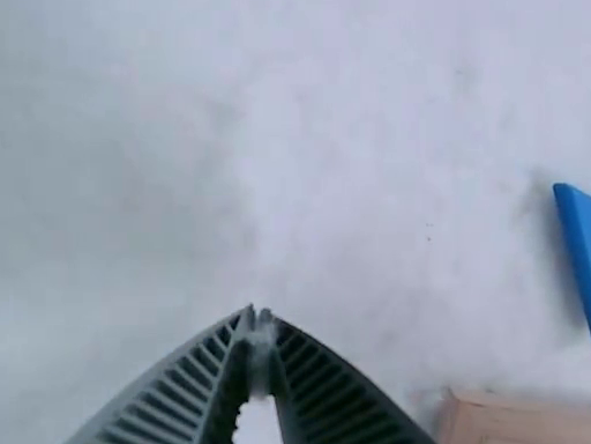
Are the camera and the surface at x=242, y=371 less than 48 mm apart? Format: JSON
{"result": false}
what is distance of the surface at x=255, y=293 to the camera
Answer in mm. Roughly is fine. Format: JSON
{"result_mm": 147}
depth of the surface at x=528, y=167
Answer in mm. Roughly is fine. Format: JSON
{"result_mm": 146}
